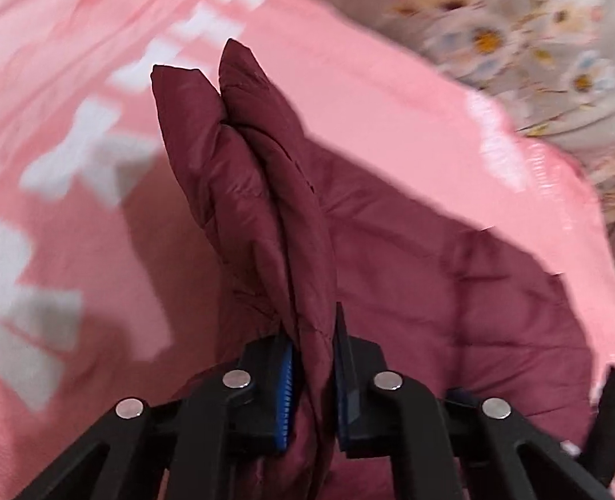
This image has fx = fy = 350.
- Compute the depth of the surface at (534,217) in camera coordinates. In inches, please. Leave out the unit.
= 21.9
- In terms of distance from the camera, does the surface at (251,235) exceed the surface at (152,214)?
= No.
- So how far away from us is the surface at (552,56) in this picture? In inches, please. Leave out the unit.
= 22.0
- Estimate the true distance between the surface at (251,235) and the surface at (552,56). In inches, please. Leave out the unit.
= 32.9
